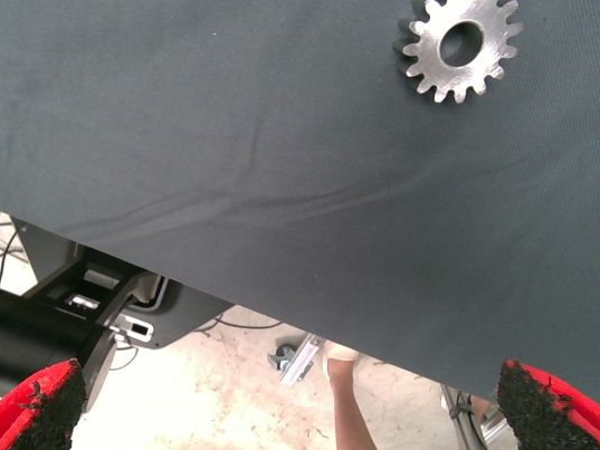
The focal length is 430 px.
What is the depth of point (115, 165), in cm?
22.1
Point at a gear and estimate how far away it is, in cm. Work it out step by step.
Position in the image: (481, 67)
Edge pixels: (402, 51), (516, 51)
Apparent size = 516 - 402 = 114 px
Real size ≈ 4.2 cm
Depth = focal length · real size / apparent size = 430 · 4.2 / 114 = 15.8 cm
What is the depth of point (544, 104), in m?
0.187
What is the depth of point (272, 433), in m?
1.676
